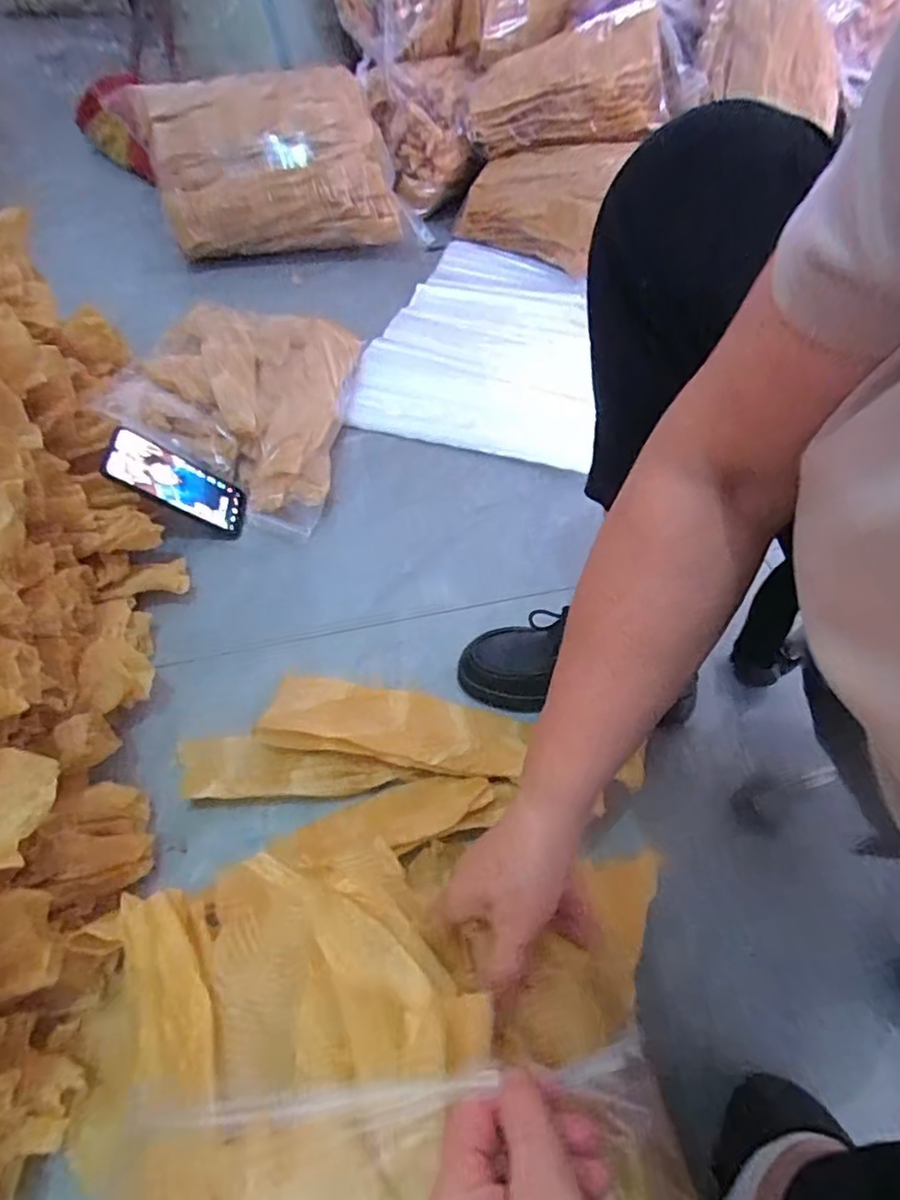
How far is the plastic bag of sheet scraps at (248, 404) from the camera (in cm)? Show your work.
Edge pixels: (105, 395), (332, 476)
True size ≈ 33.6 cm
Size in pixels = √((332 - 105)² + (476 - 395)²) = 241 px
Focal length ≈ 600 px
Distance from the camera = focal length · true size / size in pixels = 600 · 33.6 / 241 = 83.7 cm
